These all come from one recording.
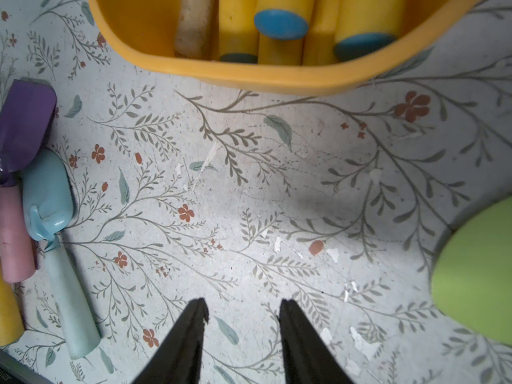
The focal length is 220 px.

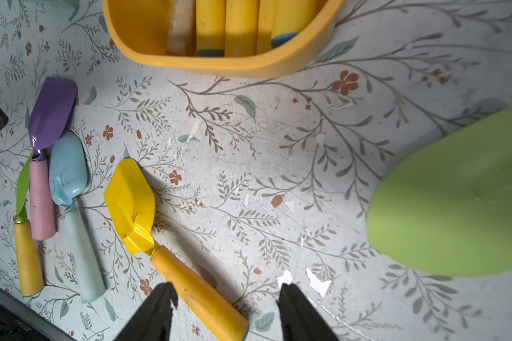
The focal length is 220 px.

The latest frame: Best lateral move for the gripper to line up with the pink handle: left.
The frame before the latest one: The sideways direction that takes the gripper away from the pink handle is right.
